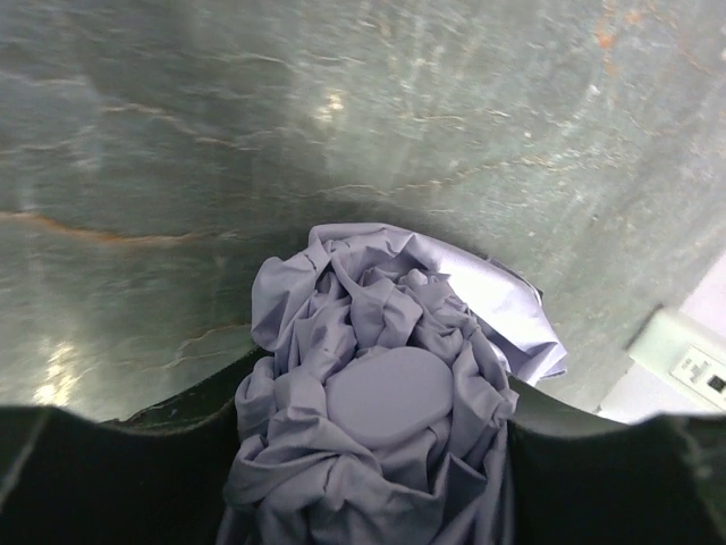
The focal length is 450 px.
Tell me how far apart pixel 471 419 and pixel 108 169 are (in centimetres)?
8.7

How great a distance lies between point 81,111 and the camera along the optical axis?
3.20 inches

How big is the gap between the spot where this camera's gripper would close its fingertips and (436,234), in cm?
5.0

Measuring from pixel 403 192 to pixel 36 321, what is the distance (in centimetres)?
10.5

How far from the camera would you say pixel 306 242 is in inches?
5.24

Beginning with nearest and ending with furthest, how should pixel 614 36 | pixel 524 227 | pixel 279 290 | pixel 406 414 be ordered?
pixel 406 414 < pixel 279 290 < pixel 614 36 < pixel 524 227

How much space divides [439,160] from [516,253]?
93mm

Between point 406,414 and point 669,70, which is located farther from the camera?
point 669,70

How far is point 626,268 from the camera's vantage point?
14.28 inches

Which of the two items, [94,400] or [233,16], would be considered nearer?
[233,16]

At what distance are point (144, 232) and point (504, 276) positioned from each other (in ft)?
0.40

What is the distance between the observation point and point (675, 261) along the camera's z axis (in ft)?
1.50

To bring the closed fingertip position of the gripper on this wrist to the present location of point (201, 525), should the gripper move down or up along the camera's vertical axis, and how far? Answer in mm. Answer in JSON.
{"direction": "down", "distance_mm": 19}

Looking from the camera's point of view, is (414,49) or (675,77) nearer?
(414,49)

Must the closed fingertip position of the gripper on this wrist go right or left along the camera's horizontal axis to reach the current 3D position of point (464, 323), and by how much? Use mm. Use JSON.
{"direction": "right", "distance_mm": 24}

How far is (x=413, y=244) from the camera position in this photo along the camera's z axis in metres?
0.14

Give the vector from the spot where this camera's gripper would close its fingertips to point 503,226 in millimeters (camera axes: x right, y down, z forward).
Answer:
(62, -41, 50)

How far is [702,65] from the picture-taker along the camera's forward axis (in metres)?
0.23

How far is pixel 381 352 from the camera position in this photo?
9.7cm

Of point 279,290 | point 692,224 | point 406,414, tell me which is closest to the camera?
point 406,414

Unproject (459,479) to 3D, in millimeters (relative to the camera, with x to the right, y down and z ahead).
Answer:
(16, 38, 81)

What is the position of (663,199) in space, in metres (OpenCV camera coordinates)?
(0.212, -0.054, 0.318)

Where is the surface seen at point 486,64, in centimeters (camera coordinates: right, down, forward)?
(3.6, -6.5, 13.7)

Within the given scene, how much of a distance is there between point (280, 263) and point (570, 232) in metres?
0.19

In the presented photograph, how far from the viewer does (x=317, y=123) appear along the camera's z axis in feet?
0.37

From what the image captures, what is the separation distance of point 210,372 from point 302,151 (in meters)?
0.07

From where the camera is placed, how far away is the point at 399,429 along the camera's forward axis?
3.27 inches
